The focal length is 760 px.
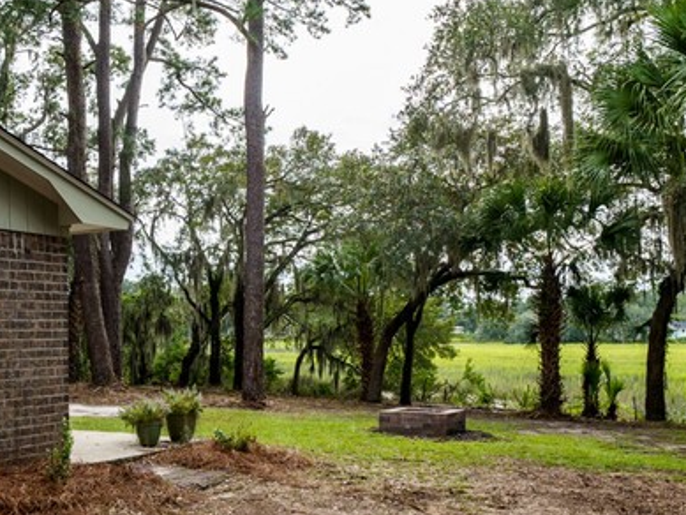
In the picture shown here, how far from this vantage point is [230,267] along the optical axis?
68.5 ft

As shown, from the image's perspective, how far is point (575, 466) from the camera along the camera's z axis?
8.89 meters

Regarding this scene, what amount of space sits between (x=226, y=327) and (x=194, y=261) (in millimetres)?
3291

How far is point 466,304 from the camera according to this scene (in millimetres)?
19846

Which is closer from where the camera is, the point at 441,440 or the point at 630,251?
the point at 441,440

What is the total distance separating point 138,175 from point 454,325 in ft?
32.8

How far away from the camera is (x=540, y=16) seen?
14263 millimetres

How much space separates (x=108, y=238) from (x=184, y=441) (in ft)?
34.8

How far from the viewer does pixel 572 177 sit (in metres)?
14.0

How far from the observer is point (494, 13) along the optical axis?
1437 centimetres

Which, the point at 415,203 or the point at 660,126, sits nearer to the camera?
the point at 660,126

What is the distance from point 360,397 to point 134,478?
1297cm

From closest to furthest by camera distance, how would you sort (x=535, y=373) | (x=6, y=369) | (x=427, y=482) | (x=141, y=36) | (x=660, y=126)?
(x=6, y=369)
(x=427, y=482)
(x=660, y=126)
(x=141, y=36)
(x=535, y=373)

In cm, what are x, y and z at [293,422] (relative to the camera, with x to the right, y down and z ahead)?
(-82, 271, 1245)

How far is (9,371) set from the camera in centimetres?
631

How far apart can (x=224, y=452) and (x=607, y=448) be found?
5612 millimetres

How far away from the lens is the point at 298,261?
2016 centimetres

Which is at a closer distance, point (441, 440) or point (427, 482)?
point (427, 482)

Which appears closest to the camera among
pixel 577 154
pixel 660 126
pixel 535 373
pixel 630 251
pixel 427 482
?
pixel 427 482

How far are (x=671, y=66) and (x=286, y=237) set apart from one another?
12007mm

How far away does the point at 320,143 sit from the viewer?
2011 centimetres

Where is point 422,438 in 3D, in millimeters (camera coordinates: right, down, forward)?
(1119, 2589, 11014)

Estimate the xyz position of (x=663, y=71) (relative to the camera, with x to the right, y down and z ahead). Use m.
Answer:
(4.01, -2.33, 10.12)
